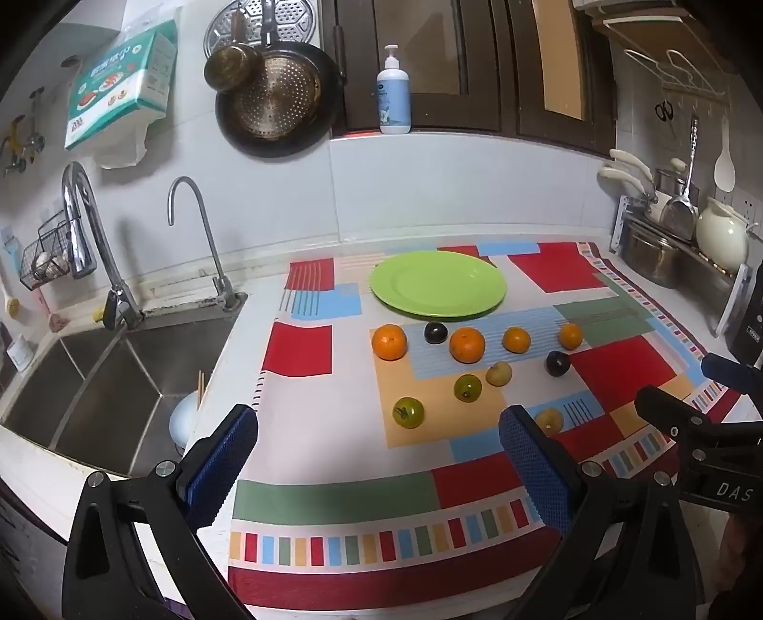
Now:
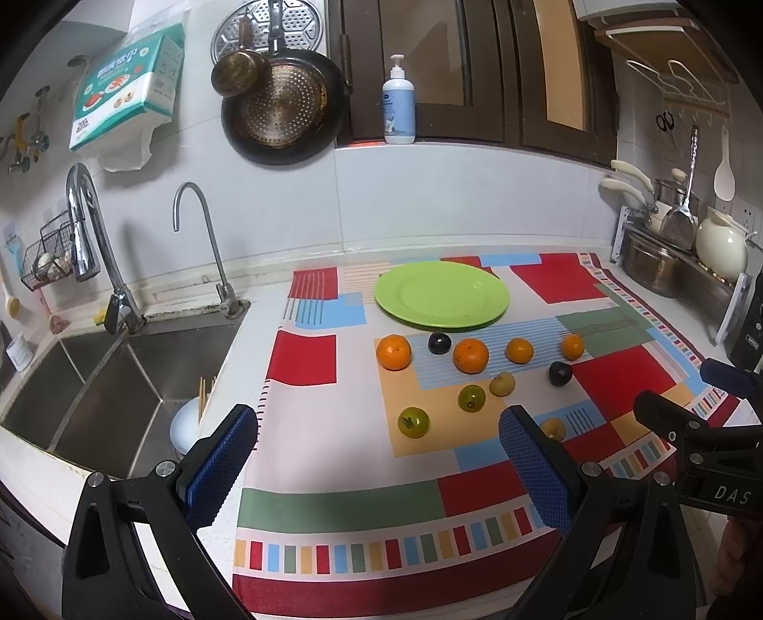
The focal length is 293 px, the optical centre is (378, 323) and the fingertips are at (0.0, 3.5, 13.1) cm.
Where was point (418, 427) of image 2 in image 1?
[413, 417]
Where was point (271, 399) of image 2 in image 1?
[266, 391]
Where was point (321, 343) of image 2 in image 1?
[317, 333]
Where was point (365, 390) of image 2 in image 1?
[360, 381]
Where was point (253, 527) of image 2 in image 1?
[248, 519]
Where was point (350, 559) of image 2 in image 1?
[344, 551]
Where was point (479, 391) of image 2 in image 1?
[475, 381]
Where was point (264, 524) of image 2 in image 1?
[258, 516]
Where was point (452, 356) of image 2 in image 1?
[449, 346]
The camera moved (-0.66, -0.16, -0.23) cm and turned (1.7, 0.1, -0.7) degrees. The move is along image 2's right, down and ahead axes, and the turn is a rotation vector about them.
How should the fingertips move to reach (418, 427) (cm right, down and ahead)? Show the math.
In image 1: (413, 417)
Lens distortion: small
Without the rotation = (413, 417) rotated by (-1.7, -0.1, 0.7) degrees = (412, 427)
Shift in x = 412 - 418 = -6 px, too small to triangulate
Depth ~ 24.9 cm
Right of the camera ~ 3.6 cm
Down from the camera ~ 9.3 cm
From the fingertips = (right, down, depth) - fingertips = (3.6, 9.3, 24.9) - (0.0, 3.5, 13.1) = (3.6, 5.8, 11.8) cm
Would the fingertips close on that exact spot? no
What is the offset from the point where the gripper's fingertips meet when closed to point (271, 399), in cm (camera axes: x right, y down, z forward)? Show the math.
In image 1: (266, 391)
Lens distortion: small
Without the rotation = (266, 391) rotated by (-1.7, -0.1, 0.7) degrees = (264, 399)
Shift in x = 264 - 271 = -7 px, too small to triangulate
Depth ~ 29.0 cm
Right of the camera ~ -11.3 cm
Down from the camera ~ 8.1 cm
From the fingertips = (right, down, depth) - fingertips = (-11.3, 8.1, 29.0) - (0.0, 3.5, 13.1) = (-11.3, 4.6, 15.9) cm
Would the fingertips close on that exact spot? no
